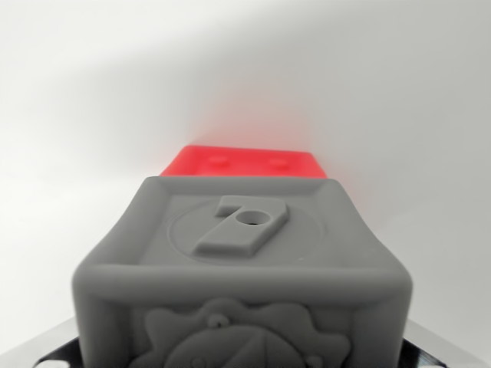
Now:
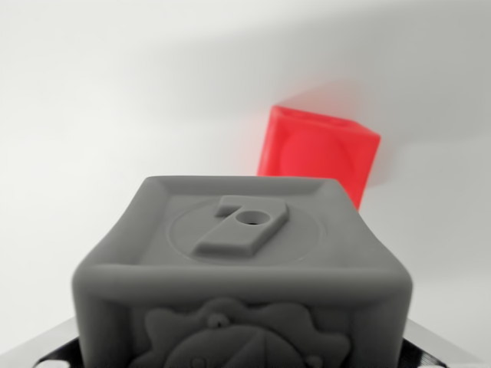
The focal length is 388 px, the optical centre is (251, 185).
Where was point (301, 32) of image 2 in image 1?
[206, 31]
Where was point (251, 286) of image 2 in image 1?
moved
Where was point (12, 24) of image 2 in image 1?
out of view
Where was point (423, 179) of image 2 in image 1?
[426, 221]
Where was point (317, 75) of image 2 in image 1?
[243, 92]
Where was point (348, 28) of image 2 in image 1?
[278, 15]
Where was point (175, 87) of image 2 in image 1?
[37, 138]
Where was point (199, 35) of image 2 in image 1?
[55, 58]
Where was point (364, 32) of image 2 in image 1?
[303, 17]
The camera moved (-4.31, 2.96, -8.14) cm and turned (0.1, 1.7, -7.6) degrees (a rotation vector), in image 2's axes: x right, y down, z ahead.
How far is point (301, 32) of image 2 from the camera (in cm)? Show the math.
Same point in image 1: (206, 31)
Lens distortion: small
With the camera's turn undone = (206, 31) rotated by (-0.1, -1.7, 7.6) degrees = (215, 26)
Parallax in x = 215 - 301 = -86 px
Pixels from centre = 215 - 251 = -36 px
Depth = (focal length * move right - pixels from centre * move ahead) / parallax = (388 * (-4.31) - (-36) * (-8.14)) / (-86) = (-1672.28 - 293.04) / (-86) = -1965.32 / (-86) = 22.9 cm
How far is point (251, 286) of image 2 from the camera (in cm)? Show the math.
Same point in image 1: it moved, so can't triangulate
Depth by eye: about 6.9 cm
